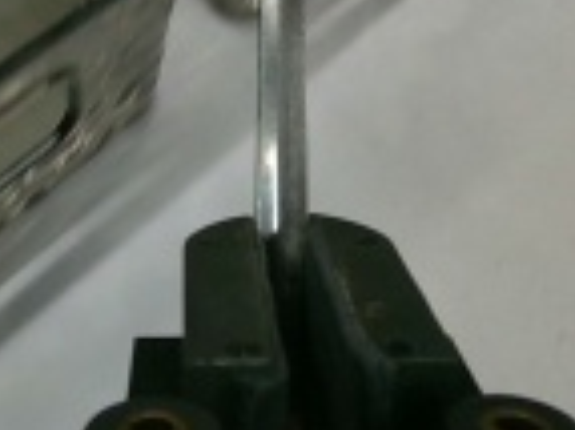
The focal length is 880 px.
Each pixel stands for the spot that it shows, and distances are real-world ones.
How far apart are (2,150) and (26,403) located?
67 mm

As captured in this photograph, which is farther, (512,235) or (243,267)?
(512,235)

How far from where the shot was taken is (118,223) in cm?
22.7

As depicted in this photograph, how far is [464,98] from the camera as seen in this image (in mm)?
264

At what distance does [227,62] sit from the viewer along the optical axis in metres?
0.250

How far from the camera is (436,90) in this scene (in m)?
0.262

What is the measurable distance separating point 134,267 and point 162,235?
12 mm

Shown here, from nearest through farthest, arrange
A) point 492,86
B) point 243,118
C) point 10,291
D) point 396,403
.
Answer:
point 396,403 → point 10,291 → point 243,118 → point 492,86

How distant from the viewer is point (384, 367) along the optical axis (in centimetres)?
7.6

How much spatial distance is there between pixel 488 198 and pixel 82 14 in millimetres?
137

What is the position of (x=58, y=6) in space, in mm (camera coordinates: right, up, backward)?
(-65, 59, -241)

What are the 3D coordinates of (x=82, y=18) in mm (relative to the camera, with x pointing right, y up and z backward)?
(-39, 37, -161)

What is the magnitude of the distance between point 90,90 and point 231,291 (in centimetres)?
11.3

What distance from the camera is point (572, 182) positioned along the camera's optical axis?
0.859ft

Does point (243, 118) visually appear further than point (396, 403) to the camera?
Yes

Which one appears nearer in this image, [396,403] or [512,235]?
[396,403]

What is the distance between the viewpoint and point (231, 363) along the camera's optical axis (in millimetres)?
79

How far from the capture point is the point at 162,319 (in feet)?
0.725

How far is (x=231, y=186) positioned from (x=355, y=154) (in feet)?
0.122

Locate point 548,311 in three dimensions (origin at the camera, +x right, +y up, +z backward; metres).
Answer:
(0.071, -0.027, -0.246)

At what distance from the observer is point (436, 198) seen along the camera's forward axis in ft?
0.821

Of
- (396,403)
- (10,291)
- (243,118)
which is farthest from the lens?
(243,118)

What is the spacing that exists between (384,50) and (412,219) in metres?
0.053
